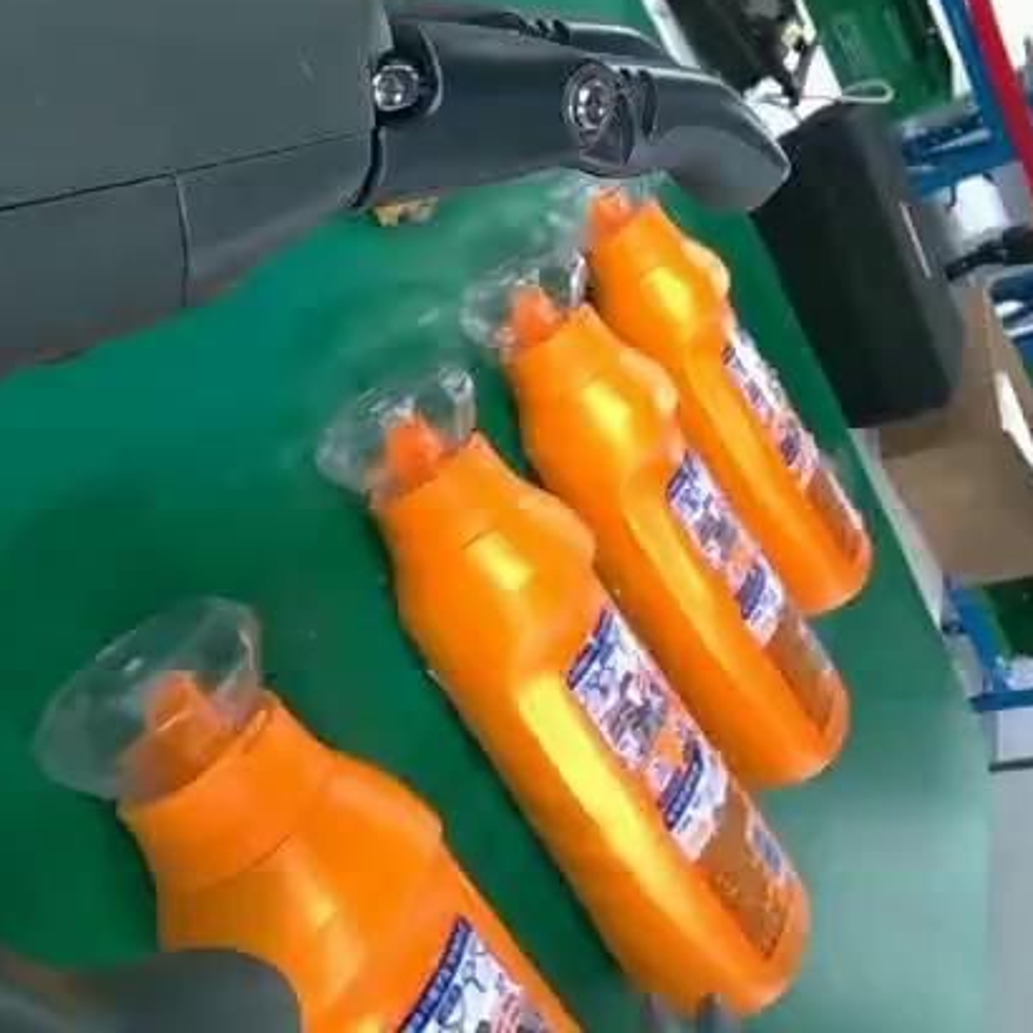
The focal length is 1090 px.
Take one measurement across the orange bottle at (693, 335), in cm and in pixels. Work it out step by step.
Real span ≈ 25.9 cm
Edge pixels: (598, 195), (862, 586)
Span in the image = √((862 − 598)² + (586 − 195)²) = 472 px
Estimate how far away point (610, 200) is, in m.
0.55
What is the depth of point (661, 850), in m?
0.39
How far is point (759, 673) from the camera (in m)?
0.49
